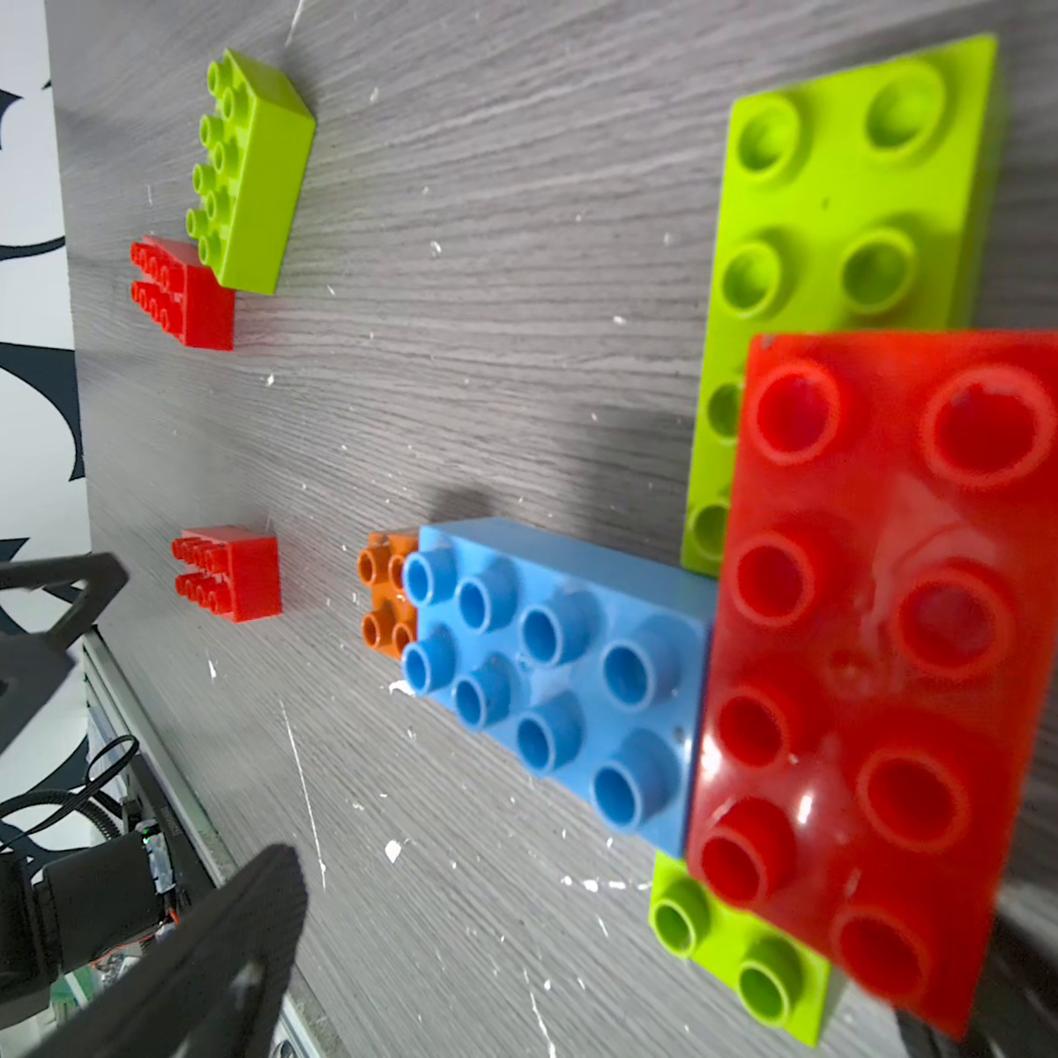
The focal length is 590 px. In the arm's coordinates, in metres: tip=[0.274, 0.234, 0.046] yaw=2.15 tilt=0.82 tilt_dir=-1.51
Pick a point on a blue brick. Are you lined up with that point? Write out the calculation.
Blue brick: pixel (560, 660)
Spot straight below the gripper: (639, 844)
Gap right in the picture ≈ -0.001 m
Gap up in the picture ≈ 0.033 m
Picture right, in the arm's axes = (cos(yaw), sin(yaw)) = (cos(2.15), sin(2.15)) = (-0.547, 0.837)
Picture up, in the arm's axes = (-sin(yaw), cos(yaw)) = (-0.837, -0.547)
Move = gap right × picture right + gap up × picture up = -0.001 × (-0.547, 0.837) + 0.033 × (-0.837, -0.547) = (-0.027, -0.019) m
Target = tip + move = (0.274, 0.234) + (-0.027, -0.019) = (0.247, 0.215) m
Distance to move = √((-0.027)² + (-0.019)²) = 0.033 m
Lined up (within 0.02 m)? 0.033 ≥ 0.02, so no
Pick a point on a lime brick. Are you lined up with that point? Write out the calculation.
Lime brick: pixel (837, 210)
Spot straight below the gripper: (639, 844)
Gap right in the picture ≈ 0.029 m
Gap up in the picture ≈ 0.090 m
Picture right, in the arm's axes = (cos(yaw), sin(yaw)) = (cos(2.15), sin(2.15)) = (-0.547, 0.837)
Picture up, in the arm's axes = (-sin(yaw), cos(yaw)) = (-0.837, -0.547)
Move = gap right × picture right + gap up × picture up = 0.029 × (-0.547, 0.837) + 0.090 × (-0.837, -0.547) = (-0.091, -0.025) m
Target = tip + move = (0.274, 0.234) + (-0.091, -0.025) = (0.183, 0.209) m
Distance to move = √((-0.091)² + (-0.025)²) = 0.094 m
Lined up (within 0.02 m)? 0.094 ≥ 0.02, so no
